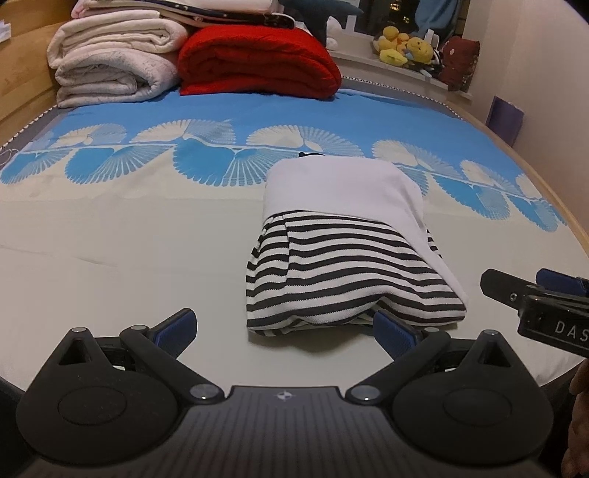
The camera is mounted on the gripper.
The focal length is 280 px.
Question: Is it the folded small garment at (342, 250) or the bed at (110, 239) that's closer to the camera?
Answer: The folded small garment.

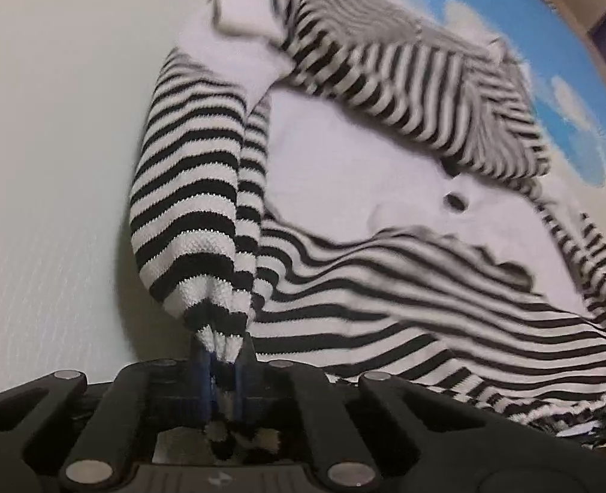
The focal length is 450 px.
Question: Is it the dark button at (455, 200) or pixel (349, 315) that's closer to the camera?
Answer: Pixel (349, 315).

